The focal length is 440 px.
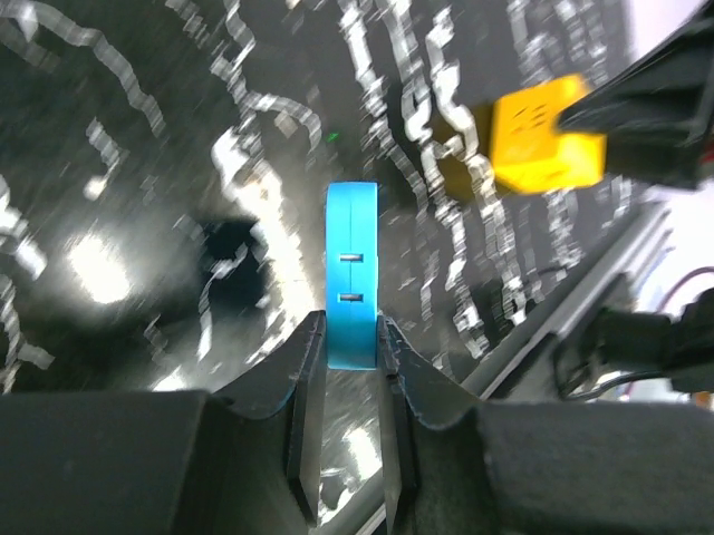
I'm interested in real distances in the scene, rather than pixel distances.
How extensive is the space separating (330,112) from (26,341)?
168 mm

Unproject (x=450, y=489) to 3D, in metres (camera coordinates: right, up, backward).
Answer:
(0.011, -0.026, -0.051)

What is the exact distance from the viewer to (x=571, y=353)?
0.404 metres

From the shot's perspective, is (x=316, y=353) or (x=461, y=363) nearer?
(x=316, y=353)

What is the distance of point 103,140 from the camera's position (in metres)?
0.160

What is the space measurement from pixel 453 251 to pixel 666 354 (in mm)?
241

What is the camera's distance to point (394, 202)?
0.858 feet

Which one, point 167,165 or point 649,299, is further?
point 649,299

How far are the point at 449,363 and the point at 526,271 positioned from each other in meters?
0.122

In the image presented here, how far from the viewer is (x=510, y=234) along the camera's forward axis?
0.349m

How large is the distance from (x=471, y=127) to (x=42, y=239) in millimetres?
268

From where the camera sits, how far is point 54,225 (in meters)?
0.151

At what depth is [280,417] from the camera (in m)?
0.063

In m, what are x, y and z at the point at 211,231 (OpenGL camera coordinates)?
(-0.064, 0.017, -0.188)

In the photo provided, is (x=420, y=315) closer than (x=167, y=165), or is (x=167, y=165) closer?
(x=167, y=165)

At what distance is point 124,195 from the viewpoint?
0.542 feet

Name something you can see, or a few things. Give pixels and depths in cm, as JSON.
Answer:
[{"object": "blue plug", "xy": [350, 273], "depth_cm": 13.6}]

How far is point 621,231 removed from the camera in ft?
1.828
